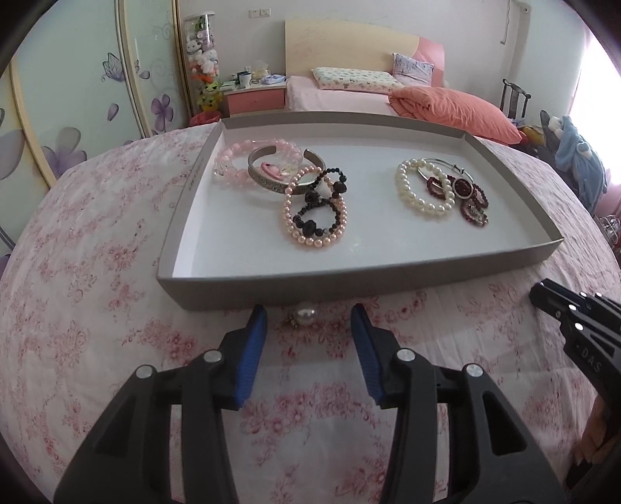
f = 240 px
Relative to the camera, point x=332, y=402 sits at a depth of 3.9 in.
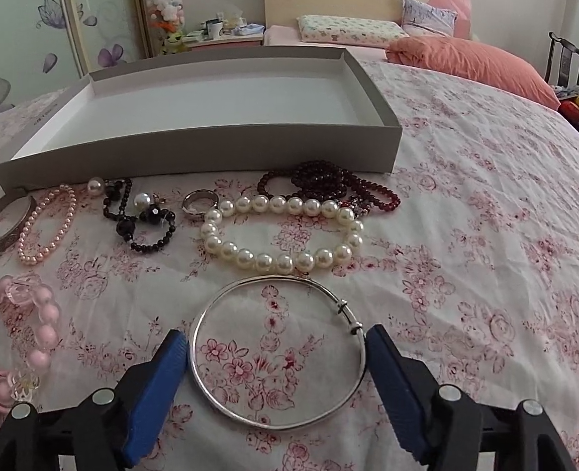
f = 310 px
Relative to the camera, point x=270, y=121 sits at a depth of 9.3 in.
